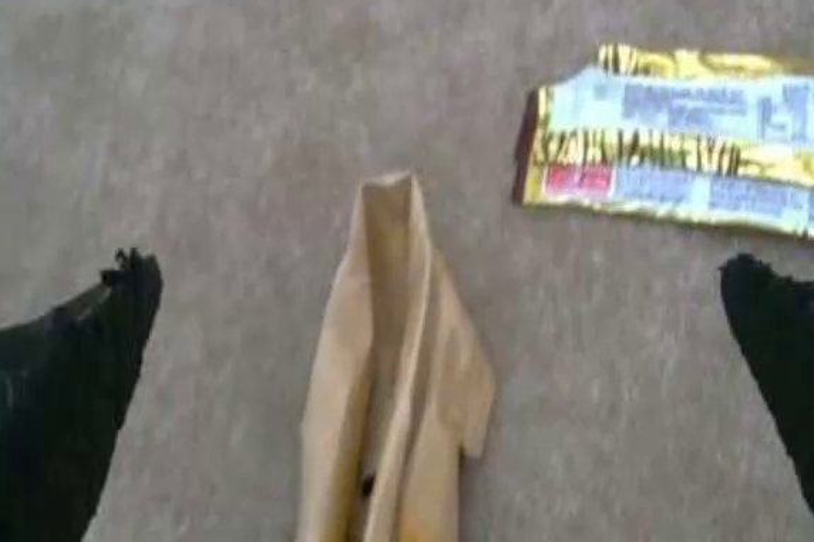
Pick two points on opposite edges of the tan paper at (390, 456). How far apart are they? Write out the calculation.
Actual size: about 6.8 cm
Opposite edges: (302, 445), (459, 466)
Size in pixels = sqrt((459 - 302)^2 + (466 - 445)^2) = 158 px
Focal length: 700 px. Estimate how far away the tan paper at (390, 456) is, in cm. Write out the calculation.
Distance from the camera = focal length * actual size / size in pixels = 700 * 6.8 / 158 = 30.1 cm
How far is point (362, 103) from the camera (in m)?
0.413
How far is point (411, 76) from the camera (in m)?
0.415
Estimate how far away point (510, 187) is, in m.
0.372
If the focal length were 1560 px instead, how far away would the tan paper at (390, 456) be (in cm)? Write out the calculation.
Distance from the camera = focal length * actual size / size in pixels = 1560 * 6.8 / 158 = 67.1 cm
